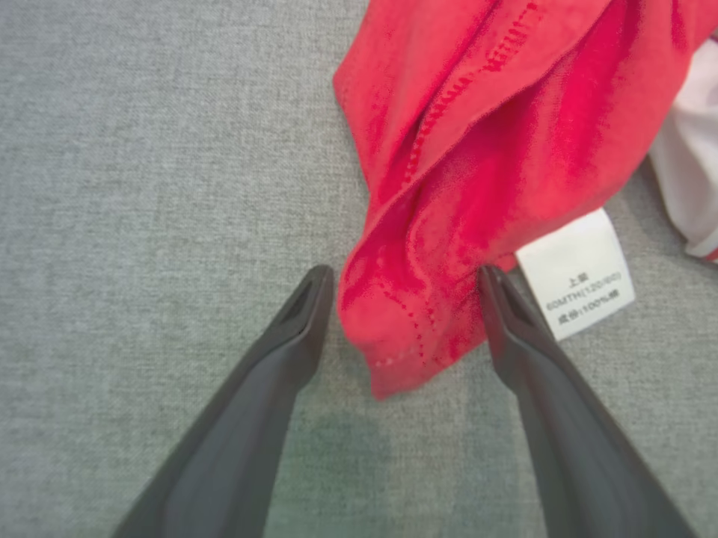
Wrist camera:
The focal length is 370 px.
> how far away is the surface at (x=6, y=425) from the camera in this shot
Approximately 3.8 inches.
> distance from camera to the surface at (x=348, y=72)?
Approximately 4.3 inches.
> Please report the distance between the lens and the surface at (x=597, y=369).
Approximately 3.9 inches.
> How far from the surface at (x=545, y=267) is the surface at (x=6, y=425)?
Approximately 5.8 inches.
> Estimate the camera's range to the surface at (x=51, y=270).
Approximately 4.1 inches.
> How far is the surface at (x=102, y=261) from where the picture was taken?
Approximately 4.1 inches.
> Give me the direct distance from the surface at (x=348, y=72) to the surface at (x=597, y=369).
Approximately 4.5 inches.
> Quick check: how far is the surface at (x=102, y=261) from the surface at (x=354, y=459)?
Approximately 3.4 inches.
